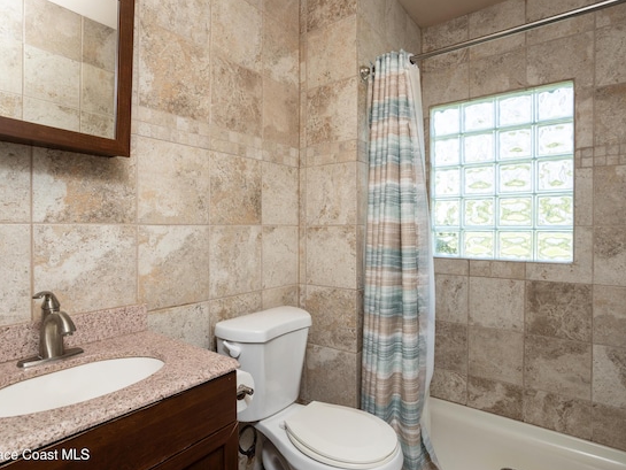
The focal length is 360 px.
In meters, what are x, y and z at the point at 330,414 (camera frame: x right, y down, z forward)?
(0.07, 0.72, 1.46)

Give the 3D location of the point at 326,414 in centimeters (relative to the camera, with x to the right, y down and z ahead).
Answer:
(5, 72, 146)

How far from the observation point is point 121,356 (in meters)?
1.02

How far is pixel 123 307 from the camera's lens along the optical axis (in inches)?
46.6

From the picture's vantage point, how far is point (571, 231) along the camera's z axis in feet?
6.26

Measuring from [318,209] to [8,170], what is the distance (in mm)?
1258

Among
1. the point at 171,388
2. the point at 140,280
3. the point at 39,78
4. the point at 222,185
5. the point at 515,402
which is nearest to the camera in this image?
the point at 171,388

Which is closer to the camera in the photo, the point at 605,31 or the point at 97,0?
the point at 97,0

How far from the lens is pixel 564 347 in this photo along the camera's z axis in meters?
1.88

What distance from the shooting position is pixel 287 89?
6.13 feet

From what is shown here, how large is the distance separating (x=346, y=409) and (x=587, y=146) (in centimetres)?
173

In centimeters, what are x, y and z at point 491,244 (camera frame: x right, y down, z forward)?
(104, 5, 215)

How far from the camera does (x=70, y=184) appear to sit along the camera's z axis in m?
1.06

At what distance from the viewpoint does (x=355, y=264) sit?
1.76 metres

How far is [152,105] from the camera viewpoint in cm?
126

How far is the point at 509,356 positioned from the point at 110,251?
2.04m

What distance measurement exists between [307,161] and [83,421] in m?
1.51

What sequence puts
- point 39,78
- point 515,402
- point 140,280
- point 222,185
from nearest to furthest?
point 39,78, point 140,280, point 222,185, point 515,402

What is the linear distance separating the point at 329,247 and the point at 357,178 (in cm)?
37

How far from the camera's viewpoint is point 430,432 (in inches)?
77.7

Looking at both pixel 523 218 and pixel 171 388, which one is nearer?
pixel 171 388

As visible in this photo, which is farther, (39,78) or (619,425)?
(619,425)

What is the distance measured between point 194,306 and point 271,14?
1453mm
